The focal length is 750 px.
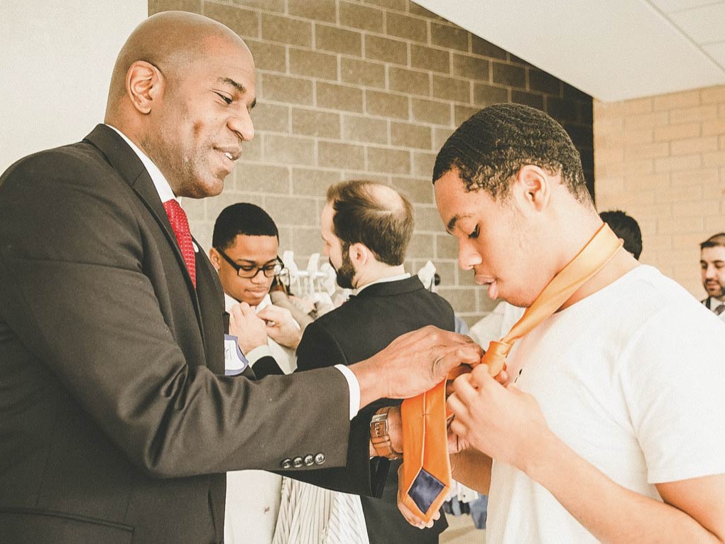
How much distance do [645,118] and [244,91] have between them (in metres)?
5.71

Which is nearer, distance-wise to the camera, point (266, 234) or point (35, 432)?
point (35, 432)

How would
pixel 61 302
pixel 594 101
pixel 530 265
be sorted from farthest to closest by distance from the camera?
pixel 594 101, pixel 530 265, pixel 61 302

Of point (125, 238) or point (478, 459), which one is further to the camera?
point (478, 459)

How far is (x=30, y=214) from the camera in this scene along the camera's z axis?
1.19m

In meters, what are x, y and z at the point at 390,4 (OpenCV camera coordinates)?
(0.24, -2.28, 6.40)

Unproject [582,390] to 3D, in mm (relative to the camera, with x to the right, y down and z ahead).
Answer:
(359, 193, 1218)

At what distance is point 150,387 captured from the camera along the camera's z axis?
1.16m

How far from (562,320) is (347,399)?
0.40 meters

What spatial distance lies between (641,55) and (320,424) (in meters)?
4.92

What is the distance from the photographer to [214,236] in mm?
3495

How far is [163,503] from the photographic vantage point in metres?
1.30

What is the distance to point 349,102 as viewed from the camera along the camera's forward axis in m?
6.12

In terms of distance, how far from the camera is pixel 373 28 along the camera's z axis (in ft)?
20.6

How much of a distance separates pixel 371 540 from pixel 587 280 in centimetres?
144

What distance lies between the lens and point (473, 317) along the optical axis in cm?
690

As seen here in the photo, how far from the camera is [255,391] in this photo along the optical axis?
1255 millimetres

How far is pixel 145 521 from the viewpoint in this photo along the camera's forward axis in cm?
127

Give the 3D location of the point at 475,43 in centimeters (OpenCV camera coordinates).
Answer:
(106, -215, 704)

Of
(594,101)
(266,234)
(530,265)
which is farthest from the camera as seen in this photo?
(594,101)

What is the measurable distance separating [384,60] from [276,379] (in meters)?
5.44

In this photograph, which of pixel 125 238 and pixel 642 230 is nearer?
pixel 125 238

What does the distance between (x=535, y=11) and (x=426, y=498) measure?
12.5 feet
